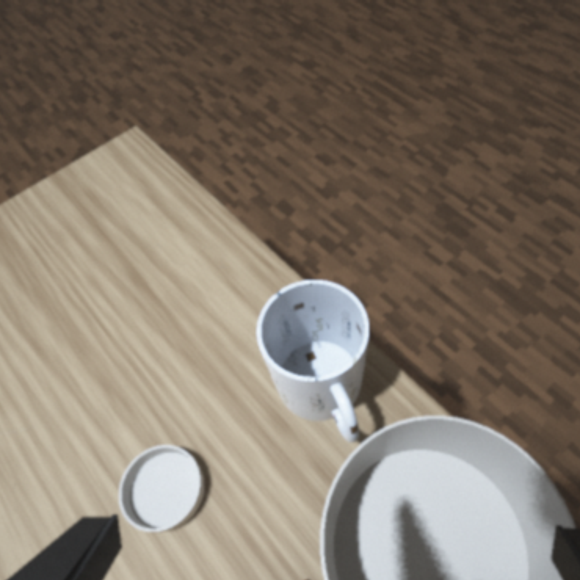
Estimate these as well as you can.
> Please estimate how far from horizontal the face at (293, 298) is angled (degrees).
90
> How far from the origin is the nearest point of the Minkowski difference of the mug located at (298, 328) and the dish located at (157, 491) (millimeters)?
92
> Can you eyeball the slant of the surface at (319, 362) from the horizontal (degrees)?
0
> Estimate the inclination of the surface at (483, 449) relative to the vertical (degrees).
3
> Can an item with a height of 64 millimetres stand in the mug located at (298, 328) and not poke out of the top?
yes
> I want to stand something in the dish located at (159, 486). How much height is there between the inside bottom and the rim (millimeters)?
17
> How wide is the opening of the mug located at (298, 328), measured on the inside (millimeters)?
80
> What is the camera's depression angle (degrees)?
59
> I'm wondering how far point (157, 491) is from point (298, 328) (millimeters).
190
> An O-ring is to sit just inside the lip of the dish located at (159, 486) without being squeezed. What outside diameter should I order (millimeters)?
65
